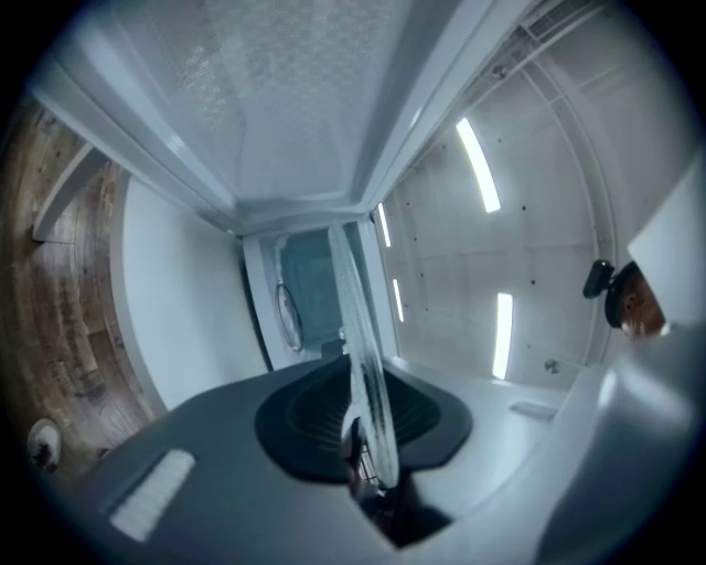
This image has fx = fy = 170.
For the spot at pixel (436, 209) and the spot at pixel (493, 223), how much farther from the camera is the first? Reply in plain English.
The spot at pixel (436, 209) is farther by 3.8 ft.
Tell me the distance from the viewpoint to the spot at pixel (501, 258). Reply in plain English.
6.7 ft or so.
The spot at pixel (395, 206) further away than the spot at pixel (417, 236)?
yes
From where the camera stands, is the spot at pixel (447, 185) or the spot at pixel (267, 313) closer? Reply in plain English.
The spot at pixel (267, 313).
Q: distance between the spot at pixel (417, 236) and the spot at pixel (447, 185)? Reply in plain English.
They're about 4.9 ft apart.
